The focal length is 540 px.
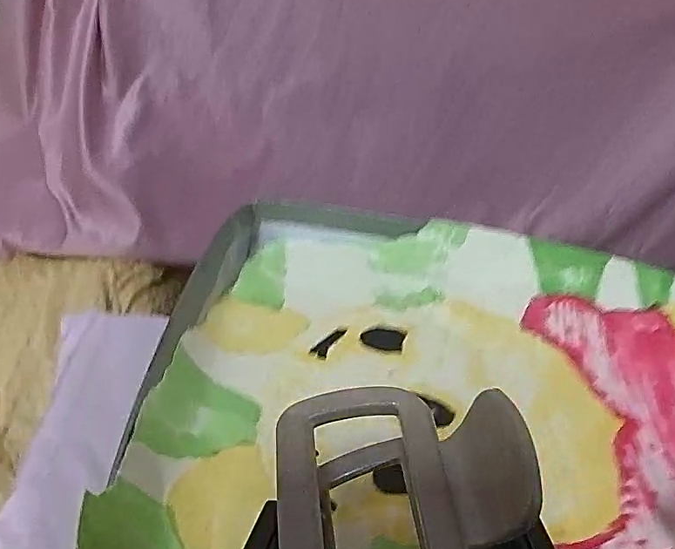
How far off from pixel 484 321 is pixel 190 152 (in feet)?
2.059

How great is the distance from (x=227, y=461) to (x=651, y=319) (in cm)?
26.7

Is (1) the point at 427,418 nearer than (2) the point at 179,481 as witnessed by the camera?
Yes

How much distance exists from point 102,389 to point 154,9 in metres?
0.718

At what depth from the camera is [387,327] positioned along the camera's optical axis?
263mm

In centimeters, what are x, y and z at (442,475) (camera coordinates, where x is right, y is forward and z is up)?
(2.2, 10.5, -4.2)

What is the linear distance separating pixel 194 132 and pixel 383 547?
74.0 centimetres

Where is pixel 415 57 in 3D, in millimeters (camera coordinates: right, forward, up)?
(119, 838, 365)

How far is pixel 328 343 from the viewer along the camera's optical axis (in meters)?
0.248

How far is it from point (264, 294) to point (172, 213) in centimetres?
50.4

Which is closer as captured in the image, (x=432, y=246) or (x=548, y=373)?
(x=548, y=373)

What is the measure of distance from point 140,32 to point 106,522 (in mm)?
792

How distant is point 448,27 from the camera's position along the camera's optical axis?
81.6cm

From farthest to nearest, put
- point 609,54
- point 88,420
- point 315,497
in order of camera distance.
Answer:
point 609,54
point 88,420
point 315,497

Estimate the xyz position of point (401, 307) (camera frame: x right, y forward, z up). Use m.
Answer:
(0.033, 0.277, -0.017)

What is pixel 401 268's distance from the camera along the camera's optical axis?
29.5 cm

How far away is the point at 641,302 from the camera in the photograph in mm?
301

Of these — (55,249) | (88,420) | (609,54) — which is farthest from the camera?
(609,54)

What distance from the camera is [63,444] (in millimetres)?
180

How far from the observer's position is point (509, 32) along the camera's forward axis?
32.31 inches

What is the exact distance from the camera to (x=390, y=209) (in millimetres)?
950

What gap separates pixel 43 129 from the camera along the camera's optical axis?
693 mm

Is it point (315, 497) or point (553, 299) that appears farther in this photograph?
point (553, 299)
